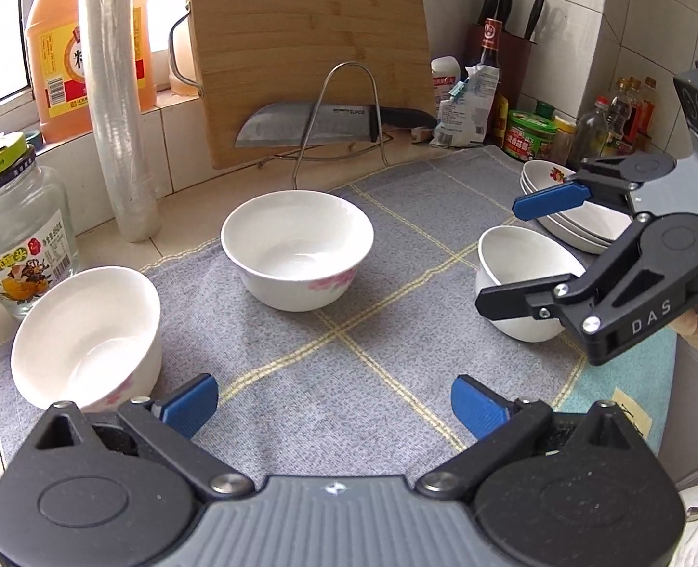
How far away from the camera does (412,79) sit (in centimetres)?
44.8

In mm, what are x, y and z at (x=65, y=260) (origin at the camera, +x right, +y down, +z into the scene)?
(-243, -22, 238)

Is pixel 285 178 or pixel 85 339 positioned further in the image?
pixel 285 178

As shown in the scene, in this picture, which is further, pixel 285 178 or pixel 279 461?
pixel 285 178

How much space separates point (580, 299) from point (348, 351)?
0.163m

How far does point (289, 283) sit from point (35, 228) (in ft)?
0.685

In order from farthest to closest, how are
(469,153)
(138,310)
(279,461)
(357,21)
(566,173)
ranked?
(469,153)
(566,173)
(357,21)
(138,310)
(279,461)

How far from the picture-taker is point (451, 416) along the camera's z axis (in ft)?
0.717

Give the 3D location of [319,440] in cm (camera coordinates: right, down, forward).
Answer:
(-1.7, 9.3, 19.9)

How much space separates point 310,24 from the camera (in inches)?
12.68

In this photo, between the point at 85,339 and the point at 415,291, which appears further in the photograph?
the point at 415,291

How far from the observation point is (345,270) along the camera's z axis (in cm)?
23.2

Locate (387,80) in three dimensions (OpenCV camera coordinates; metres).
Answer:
(0.053, -0.269, 0.419)

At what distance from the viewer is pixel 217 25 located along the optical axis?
260 millimetres

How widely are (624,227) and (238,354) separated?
500 millimetres

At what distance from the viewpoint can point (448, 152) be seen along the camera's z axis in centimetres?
55.2

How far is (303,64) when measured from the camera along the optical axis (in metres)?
0.336

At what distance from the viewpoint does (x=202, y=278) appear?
0.282 meters

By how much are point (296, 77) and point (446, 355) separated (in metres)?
0.311

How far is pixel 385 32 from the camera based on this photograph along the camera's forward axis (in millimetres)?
392

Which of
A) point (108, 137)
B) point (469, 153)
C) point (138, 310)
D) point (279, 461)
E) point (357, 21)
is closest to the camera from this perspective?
point (279, 461)

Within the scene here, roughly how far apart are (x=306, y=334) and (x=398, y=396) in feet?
0.264

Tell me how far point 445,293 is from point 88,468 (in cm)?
28.9
